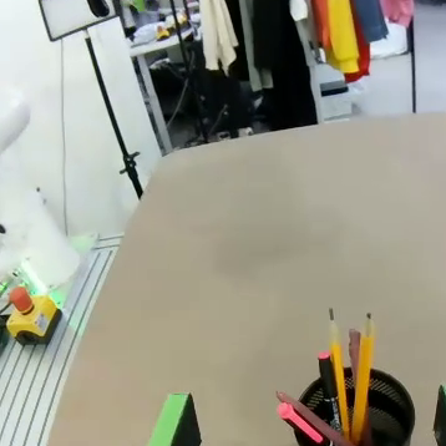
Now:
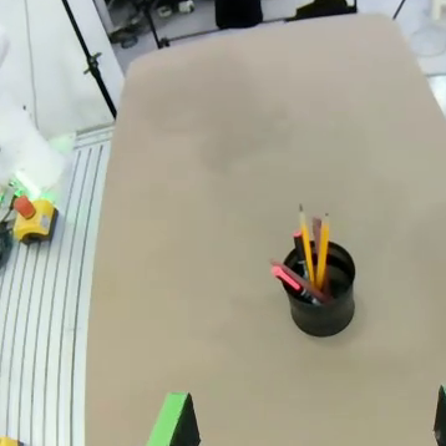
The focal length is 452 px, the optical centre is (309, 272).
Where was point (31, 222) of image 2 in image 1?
[27, 318]
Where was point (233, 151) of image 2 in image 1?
[261, 255]
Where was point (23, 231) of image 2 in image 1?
[17, 327]
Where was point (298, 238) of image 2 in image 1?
[326, 361]
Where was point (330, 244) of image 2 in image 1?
[376, 373]
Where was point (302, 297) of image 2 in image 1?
out of view
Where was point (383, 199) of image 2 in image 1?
out of view
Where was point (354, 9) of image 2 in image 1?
hidden
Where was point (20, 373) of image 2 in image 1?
out of view
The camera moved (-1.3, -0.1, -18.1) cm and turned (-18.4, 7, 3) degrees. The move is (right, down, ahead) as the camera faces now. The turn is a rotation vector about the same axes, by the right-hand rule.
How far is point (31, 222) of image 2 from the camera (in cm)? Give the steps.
In image 1: (27, 318)
Lens distortion: too large to triangulate
Depth ~ 80.9 cm
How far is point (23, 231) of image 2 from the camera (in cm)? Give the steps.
In image 1: (17, 327)
Lens distortion: too large to triangulate
Depth ~ 80.9 cm
